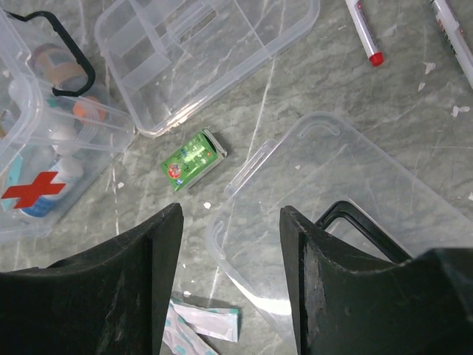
* **measured fingertip distance to the white bottle @ x=69, y=169 (metres):** 0.242
